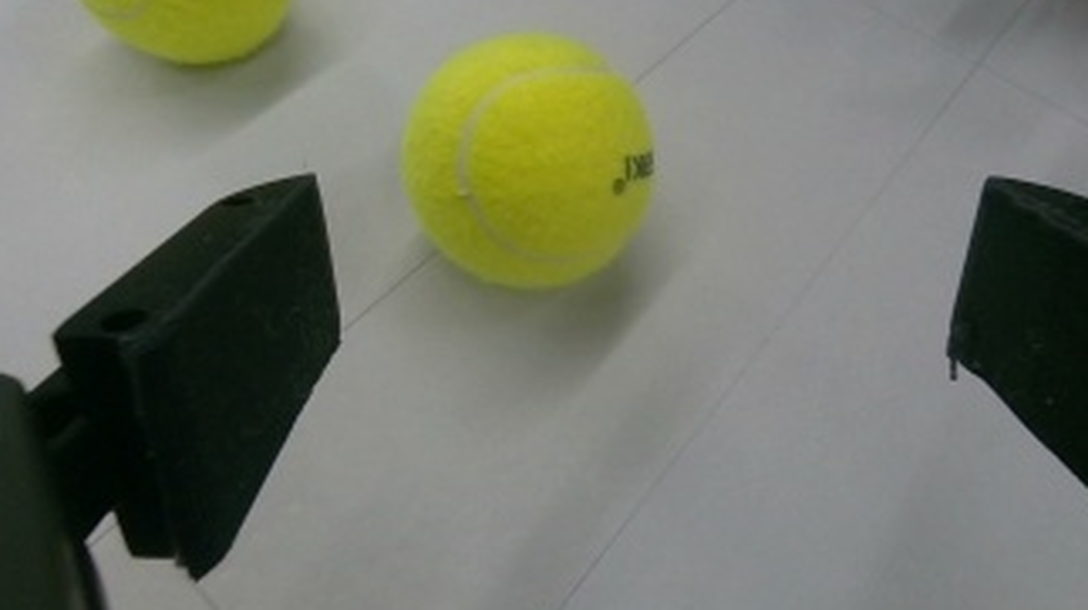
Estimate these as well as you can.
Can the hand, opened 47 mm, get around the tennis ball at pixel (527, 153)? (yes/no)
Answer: no
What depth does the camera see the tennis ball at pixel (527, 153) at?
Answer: 166 mm
